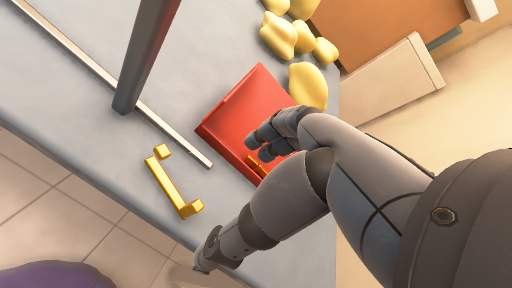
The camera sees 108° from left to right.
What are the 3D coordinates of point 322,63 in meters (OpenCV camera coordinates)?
(0.404, -0.489, 1.138)

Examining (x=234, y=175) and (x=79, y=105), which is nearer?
(x=79, y=105)

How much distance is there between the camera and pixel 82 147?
9.62 inches

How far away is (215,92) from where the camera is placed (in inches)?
17.81

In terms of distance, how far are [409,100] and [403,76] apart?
0.235 m

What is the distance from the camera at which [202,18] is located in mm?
542

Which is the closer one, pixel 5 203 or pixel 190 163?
pixel 190 163

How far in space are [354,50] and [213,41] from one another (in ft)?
4.955

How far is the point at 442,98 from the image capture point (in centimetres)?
144.6

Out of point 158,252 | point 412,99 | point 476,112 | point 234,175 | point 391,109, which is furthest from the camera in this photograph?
point 391,109

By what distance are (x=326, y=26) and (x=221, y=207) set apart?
68.81 inches

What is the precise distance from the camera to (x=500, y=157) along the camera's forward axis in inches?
1.52

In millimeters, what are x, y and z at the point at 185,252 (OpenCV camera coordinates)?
(-388, 597, 1031)

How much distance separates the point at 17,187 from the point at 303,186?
1.178m

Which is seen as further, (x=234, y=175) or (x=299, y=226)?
(x=234, y=175)

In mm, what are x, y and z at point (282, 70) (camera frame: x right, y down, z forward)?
(109, -301, 769)

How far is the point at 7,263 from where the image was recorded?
0.656 meters

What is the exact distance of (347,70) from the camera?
5.580ft

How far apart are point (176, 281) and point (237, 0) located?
1260 mm

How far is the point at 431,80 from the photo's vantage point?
1.492 metres

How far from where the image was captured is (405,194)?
46mm

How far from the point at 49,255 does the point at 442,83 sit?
255.4 cm

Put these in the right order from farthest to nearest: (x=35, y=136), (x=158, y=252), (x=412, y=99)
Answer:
(x=412, y=99), (x=158, y=252), (x=35, y=136)
